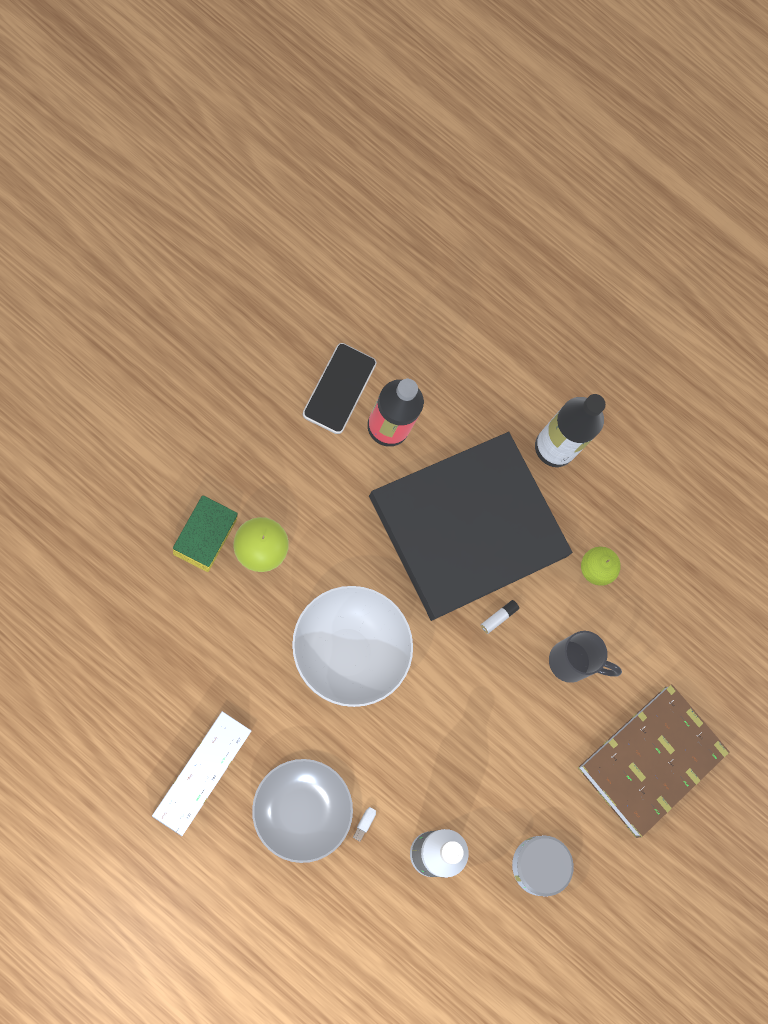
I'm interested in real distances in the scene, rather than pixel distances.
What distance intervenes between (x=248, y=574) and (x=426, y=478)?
31.4 cm

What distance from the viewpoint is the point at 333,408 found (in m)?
1.978

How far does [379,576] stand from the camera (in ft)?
6.311

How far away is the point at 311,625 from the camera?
186.3 centimetres

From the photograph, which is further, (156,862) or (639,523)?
(639,523)

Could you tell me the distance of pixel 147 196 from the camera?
2032mm

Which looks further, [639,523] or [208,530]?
[639,523]

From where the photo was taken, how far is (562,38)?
2258mm

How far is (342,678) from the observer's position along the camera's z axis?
186.5 centimetres

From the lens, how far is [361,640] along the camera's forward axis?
1887 mm

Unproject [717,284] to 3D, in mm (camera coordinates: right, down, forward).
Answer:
(580, -396, 2171)

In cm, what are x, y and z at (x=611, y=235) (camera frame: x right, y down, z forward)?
(39.4, -47.9, 216.2)

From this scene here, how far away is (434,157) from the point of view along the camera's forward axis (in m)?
2.144

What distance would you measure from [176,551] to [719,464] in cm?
90.5

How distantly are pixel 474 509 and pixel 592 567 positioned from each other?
0.203 meters

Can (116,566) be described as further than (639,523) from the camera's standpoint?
No

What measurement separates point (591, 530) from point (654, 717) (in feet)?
1.019
